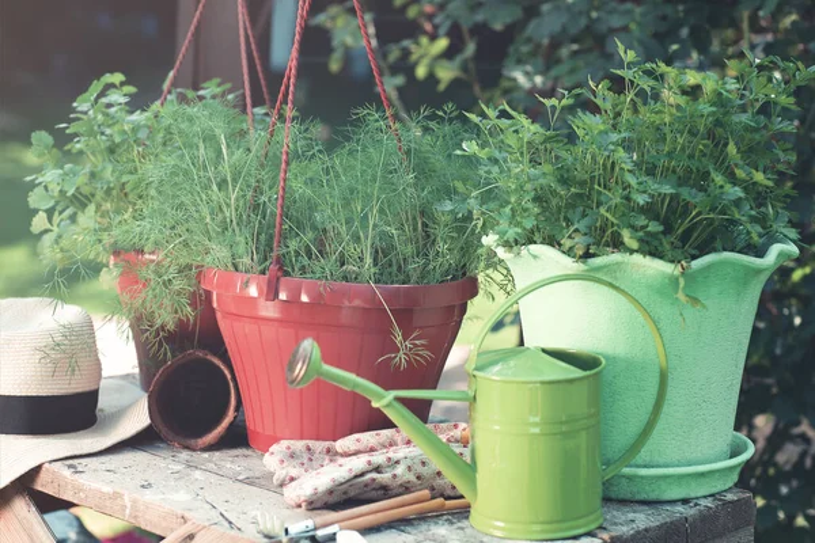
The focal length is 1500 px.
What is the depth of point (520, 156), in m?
1.41
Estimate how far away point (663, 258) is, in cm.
136.1
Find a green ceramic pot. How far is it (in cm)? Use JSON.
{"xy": [635, 350], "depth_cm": 138.6}
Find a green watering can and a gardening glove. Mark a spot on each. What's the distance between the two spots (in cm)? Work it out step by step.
Green watering can: at (518, 429), depth ≈ 130.5 cm
Gardening glove: at (361, 466), depth ≈ 139.1 cm
Offset in the image plane ≈ 14.5 cm
Depth offset = 139.1 - 130.5 = 8.6 cm
Straight-line distance = √(offset in the image plane² + depth offset²) = √(14.5² + 8.6²) = 16.9 cm
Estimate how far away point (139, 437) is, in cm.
163.6
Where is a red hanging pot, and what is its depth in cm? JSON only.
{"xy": [340, 342], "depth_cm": 148.5}
